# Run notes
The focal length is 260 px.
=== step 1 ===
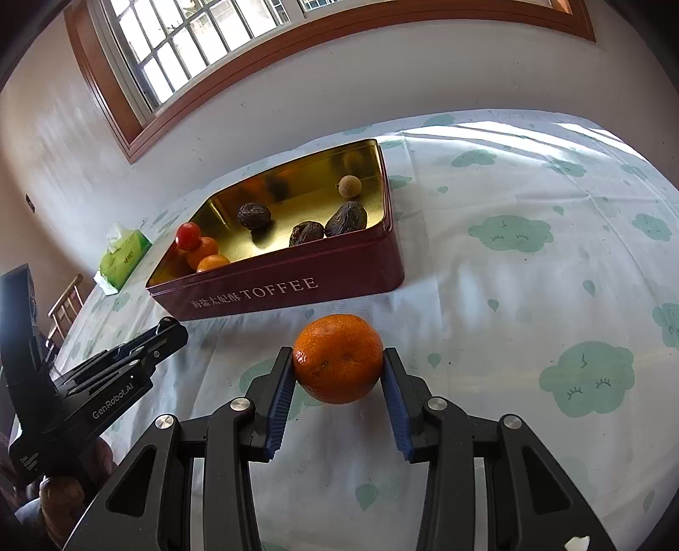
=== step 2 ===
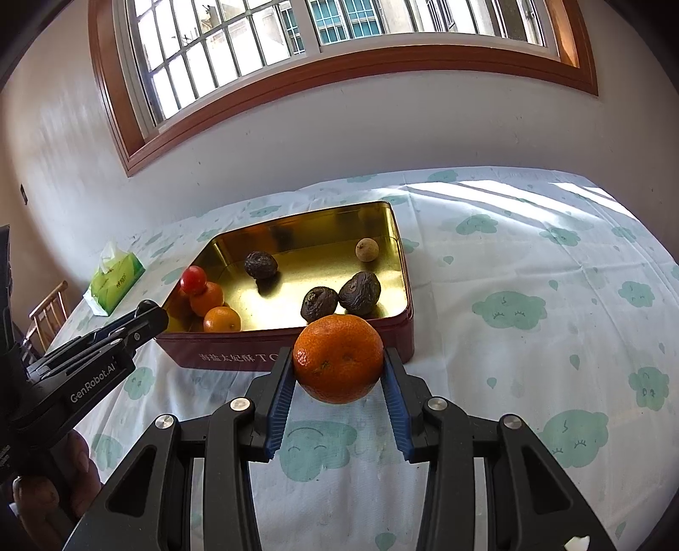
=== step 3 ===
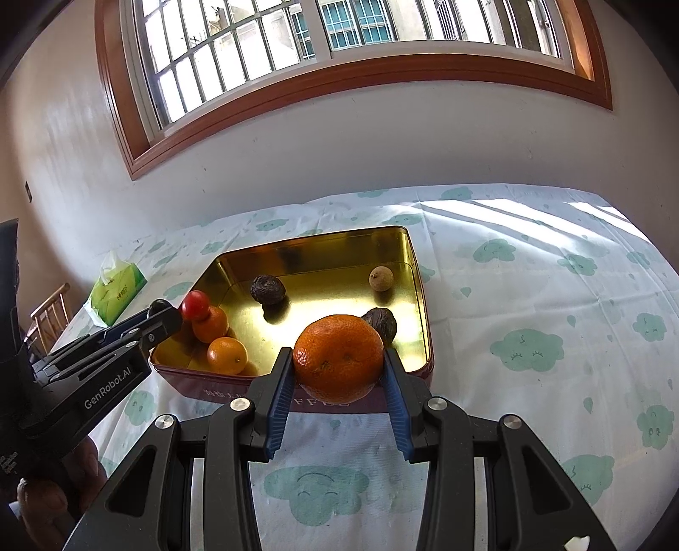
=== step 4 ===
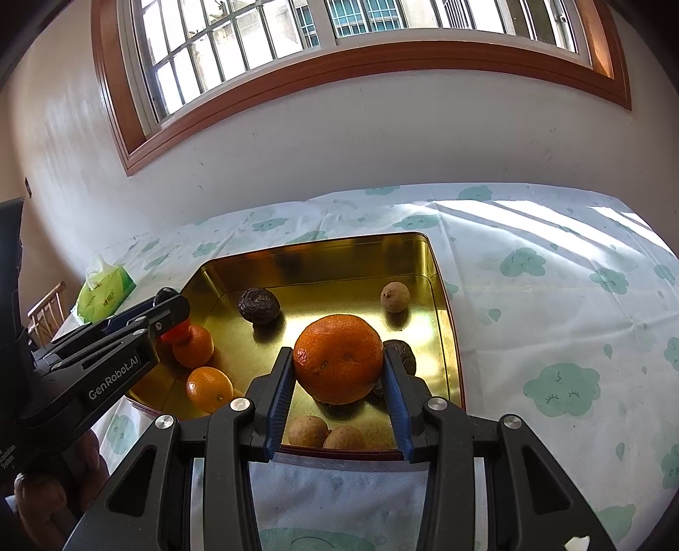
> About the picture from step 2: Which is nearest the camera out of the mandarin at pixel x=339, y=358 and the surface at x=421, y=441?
The surface at x=421, y=441.
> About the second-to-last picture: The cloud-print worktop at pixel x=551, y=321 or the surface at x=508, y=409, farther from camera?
The cloud-print worktop at pixel x=551, y=321.
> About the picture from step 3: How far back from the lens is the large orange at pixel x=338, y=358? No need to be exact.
102 millimetres.
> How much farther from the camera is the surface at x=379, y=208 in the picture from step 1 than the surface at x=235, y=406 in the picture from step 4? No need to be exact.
162 millimetres.
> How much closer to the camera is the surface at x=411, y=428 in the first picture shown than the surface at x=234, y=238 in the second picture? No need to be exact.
256 millimetres.
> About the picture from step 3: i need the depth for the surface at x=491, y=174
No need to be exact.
500 millimetres.
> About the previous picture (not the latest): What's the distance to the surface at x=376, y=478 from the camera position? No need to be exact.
132 millimetres.
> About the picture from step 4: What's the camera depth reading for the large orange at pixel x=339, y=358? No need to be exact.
102 millimetres.
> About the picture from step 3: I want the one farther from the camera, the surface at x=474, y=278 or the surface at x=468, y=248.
The surface at x=468, y=248.
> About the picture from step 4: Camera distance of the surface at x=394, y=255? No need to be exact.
230 millimetres.
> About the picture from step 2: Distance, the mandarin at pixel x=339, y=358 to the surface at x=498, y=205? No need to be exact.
353 millimetres.
